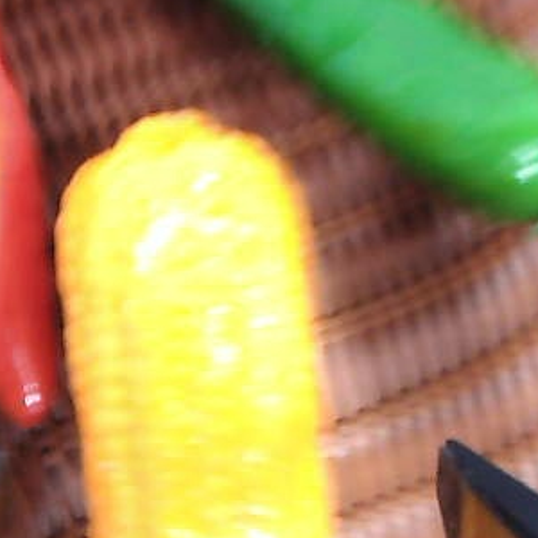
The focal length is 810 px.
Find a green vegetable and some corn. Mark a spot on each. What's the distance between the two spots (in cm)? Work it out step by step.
Green vegetable: at (474, 117), depth ≈ 16.2 cm
Corn: at (183, 280), depth ≈ 14.1 cm
Offset in the image plane ≈ 6.5 cm
Depth offset = 16.2 - 14.1 = 2.1 cm
Total distance = sqrt(offset in the image plane^2 + depth offset^2) = sqrt(6.5^2 + 2.1^2) = 6.8 cm
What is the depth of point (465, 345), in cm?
19.0
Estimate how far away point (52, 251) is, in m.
0.176
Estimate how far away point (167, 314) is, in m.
0.142
